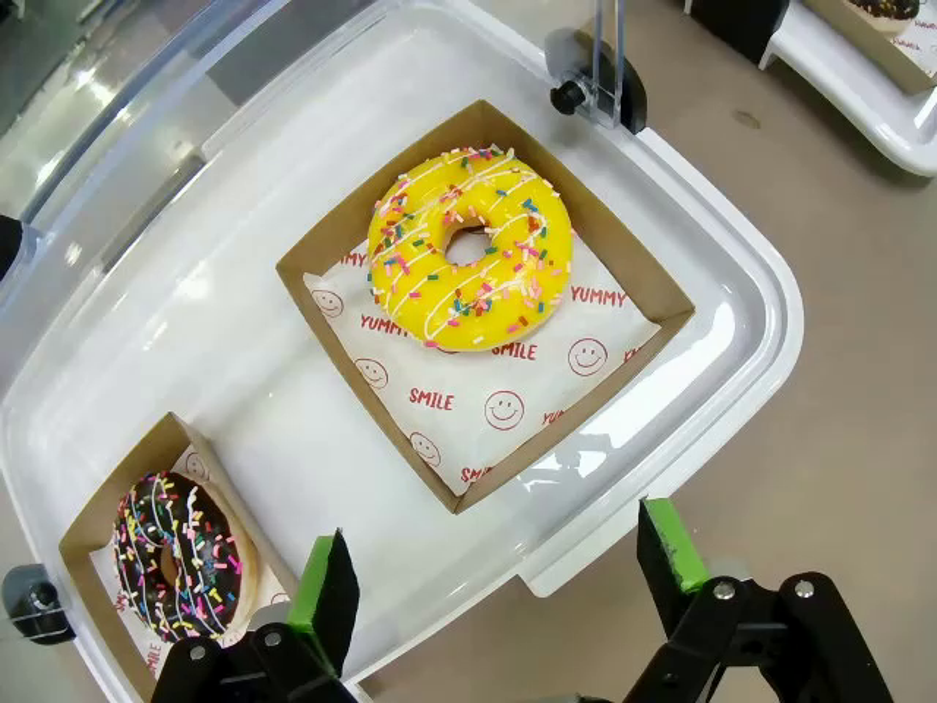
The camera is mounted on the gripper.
Input: Out of the yellow donut at <476, 306> and the cardboard box at <479, 125>, which is the smaller object in actual size?
Output: The yellow donut
Input: Which horizontal direction does the sprinkled donut at <173, 535> take toward the cardboard box at <479, 125> in this image, right or left?
Output: Right
Input: With respect to the sprinkled donut at <173, 535>, is the yellow donut at <476, 306> on the right or the left as seen in the photo?
Output: Right
